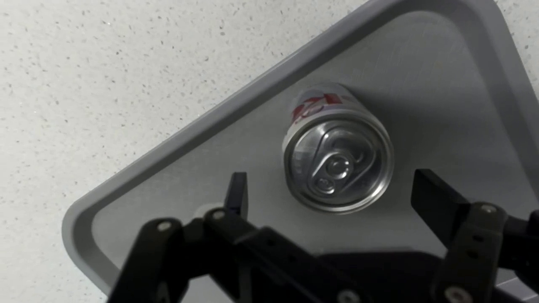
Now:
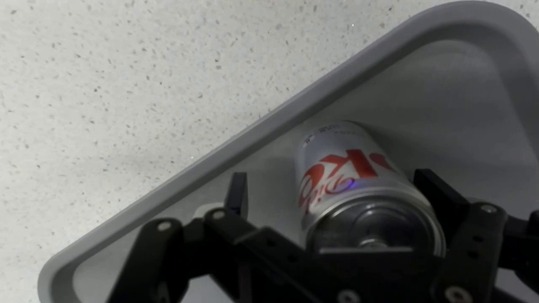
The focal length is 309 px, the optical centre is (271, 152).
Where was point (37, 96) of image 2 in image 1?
[67, 57]
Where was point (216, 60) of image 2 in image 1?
[221, 27]
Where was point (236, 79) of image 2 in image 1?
[237, 44]
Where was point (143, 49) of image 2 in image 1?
[158, 17]
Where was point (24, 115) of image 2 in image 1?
[56, 74]
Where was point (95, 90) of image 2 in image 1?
[117, 53]
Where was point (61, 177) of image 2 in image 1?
[85, 131]
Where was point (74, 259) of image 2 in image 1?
[94, 205]
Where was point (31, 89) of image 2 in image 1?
[63, 51]
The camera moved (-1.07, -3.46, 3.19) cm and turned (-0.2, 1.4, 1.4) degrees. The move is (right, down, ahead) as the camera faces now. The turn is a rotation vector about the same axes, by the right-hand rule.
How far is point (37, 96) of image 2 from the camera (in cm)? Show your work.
In image 1: (67, 57)
Lens distortion: small
With the camera's turn undone = (67, 57) rotated by (0.2, -1.4, -1.4) degrees = (53, 59)
Shift in y = 59 − 96 = -37 px
Pixels from centre = 59 − 152 = -93 px
Depth = (focal length × move down − pixels from centre × move ahead) / shift = (309 × (-3.46) − (-93) × 3.19) / (-37) = (-1069.14 − (-296.67)) / (-37) = -772.47 / (-37) = 20.9 cm
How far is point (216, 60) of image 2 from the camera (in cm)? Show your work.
In image 1: (221, 27)
Lens distortion: small
With the camera's turn undone = (221, 27) rotated by (0.2, -1.4, -1.4) degrees = (210, 27)
Shift in y = 27 − 60 = -33 px
Pixels from centre = 27 − 152 = -125 px
Depth = (focal length × move down − pixels from centre × move ahead) / shift = (309 × (-3.46) − (-125) × 3.19) / (-33) = (-1069.14 − (-398.75)) / (-33) = -670.39 / (-33) = 20.3 cm
